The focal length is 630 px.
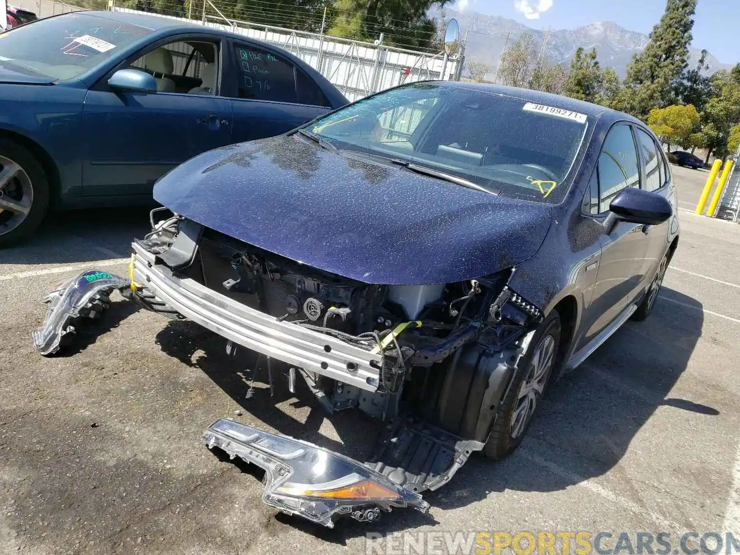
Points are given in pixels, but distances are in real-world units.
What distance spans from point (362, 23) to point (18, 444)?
31.4m

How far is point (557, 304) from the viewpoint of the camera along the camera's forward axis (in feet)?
9.53

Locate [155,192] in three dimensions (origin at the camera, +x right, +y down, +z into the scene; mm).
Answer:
(-1035, -409, 3065)

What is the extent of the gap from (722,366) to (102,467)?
15.4 feet

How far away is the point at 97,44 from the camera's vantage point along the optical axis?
4.89 m

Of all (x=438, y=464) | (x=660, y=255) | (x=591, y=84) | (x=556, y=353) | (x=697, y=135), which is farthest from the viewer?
(x=591, y=84)

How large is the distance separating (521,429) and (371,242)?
1312mm

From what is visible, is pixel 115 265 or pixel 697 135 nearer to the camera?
pixel 115 265

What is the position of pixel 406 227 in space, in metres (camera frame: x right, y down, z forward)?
(0.15, -0.20, 2.58)

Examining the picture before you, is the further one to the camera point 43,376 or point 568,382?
point 568,382

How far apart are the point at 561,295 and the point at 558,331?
0.91 feet

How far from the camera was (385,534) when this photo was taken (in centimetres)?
242

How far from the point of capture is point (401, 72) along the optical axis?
52.4 ft

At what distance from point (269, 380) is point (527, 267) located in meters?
1.34

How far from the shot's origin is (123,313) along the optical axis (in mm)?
3816

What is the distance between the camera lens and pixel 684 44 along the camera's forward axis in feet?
174

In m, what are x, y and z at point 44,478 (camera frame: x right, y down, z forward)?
(-1.22, 0.76, 2.39)

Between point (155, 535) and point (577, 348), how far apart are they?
7.81ft

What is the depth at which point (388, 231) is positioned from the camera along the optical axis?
2540 mm

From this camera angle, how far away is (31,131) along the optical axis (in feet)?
13.8

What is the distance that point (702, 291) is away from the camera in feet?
24.4

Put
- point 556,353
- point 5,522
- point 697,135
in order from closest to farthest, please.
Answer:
point 5,522, point 556,353, point 697,135

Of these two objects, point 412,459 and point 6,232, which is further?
point 6,232
